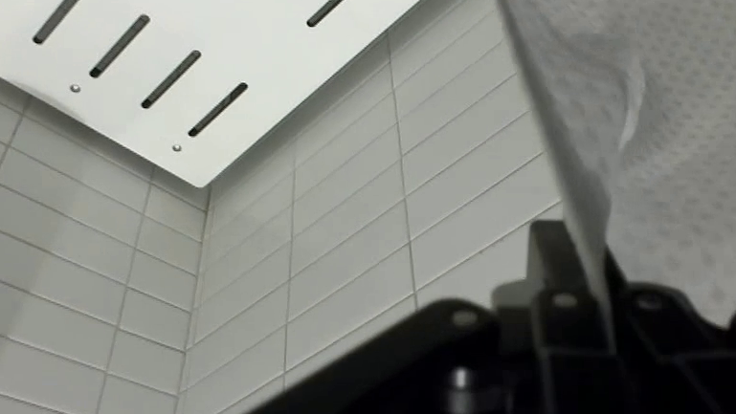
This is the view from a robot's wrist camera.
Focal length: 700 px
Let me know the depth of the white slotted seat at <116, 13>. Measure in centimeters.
108.8 cm.

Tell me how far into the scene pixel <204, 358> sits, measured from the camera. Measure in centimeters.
112.5 cm.

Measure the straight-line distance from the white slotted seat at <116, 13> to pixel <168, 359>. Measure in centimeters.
53.7 cm.

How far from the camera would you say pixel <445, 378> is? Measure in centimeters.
11.0 cm.

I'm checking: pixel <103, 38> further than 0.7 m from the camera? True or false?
True.

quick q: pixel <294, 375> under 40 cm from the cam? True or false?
False.

